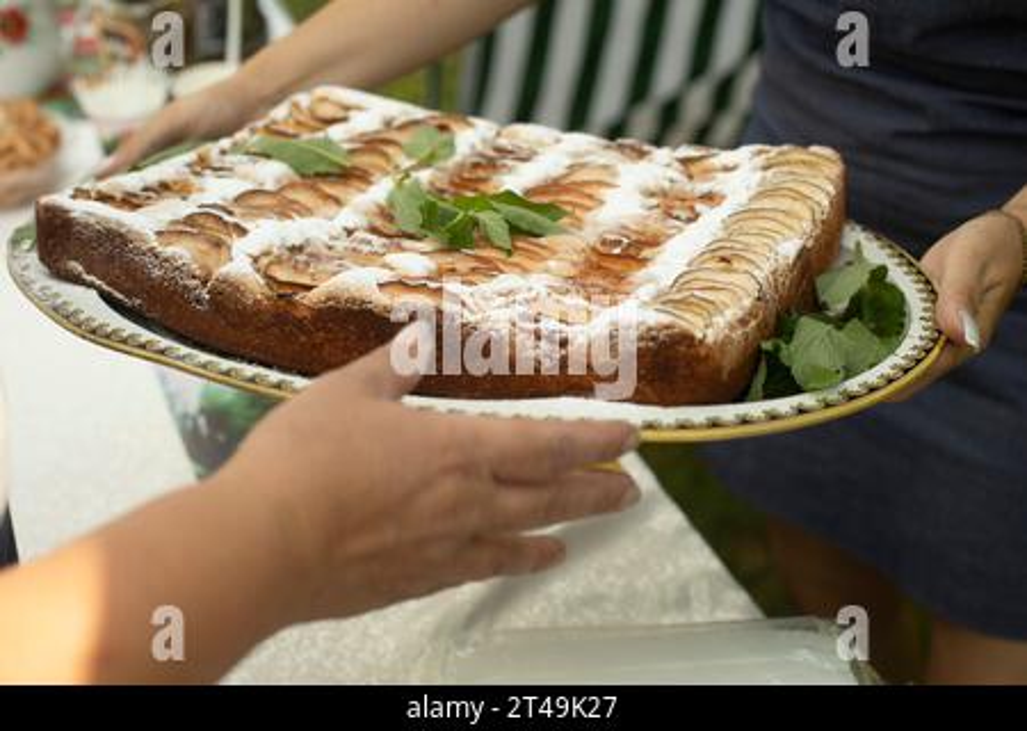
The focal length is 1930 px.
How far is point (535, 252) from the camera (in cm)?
92.9
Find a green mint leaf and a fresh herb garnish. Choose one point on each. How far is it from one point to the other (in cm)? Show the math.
Green mint leaf: pixel (300, 154), depth: about 101.7 cm
Fresh herb garnish: pixel (471, 215), depth: about 93.3 cm
Difference across the image: about 10.0 cm
Depth difference = 101.7 - 93.3 = 8.4 cm
Distance = sqrt(difference across the image^2 + depth difference^2) = sqrt(10.0^2 + 8.4^2) = 13.1 cm
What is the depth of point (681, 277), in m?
0.901
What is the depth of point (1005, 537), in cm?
115.6
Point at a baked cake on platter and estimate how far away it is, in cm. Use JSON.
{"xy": [366, 259], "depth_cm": 92.2}
